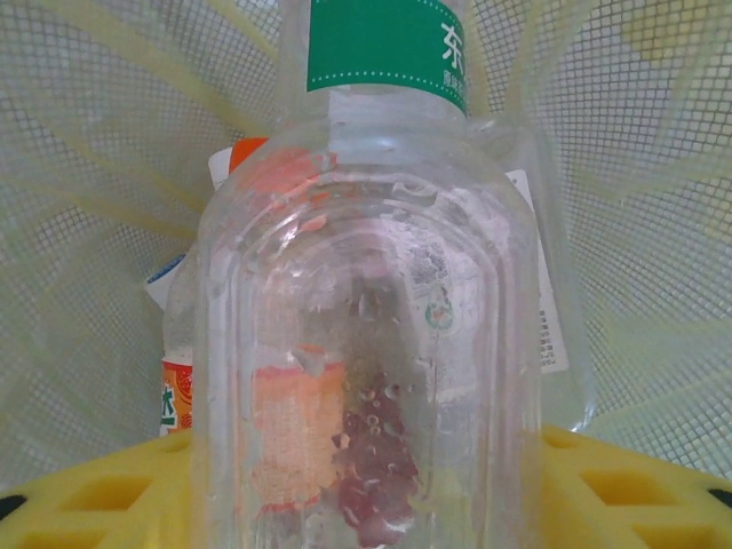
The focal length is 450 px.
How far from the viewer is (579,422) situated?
20.6cm

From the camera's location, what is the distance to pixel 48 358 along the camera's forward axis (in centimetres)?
15.7

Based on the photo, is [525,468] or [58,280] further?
[58,280]

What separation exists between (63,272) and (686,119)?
8.77 inches

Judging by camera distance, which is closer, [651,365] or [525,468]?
[525,468]

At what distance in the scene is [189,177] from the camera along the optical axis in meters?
0.220

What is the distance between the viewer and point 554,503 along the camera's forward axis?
63 mm

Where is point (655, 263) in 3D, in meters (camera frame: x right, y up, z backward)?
(0.117, 0.005, -0.175)

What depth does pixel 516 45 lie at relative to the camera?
0.171 m

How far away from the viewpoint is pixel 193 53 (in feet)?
0.555

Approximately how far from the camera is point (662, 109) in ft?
0.486

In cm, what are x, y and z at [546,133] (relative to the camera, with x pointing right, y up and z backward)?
(8.2, 6.3, -19.7)

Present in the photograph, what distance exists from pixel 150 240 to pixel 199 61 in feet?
0.295

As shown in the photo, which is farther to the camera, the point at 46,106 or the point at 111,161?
the point at 111,161

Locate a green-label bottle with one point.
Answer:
(366, 285)

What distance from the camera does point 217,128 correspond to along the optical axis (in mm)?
213

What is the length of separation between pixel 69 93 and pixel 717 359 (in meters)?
0.229

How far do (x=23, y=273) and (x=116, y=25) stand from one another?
0.086 meters
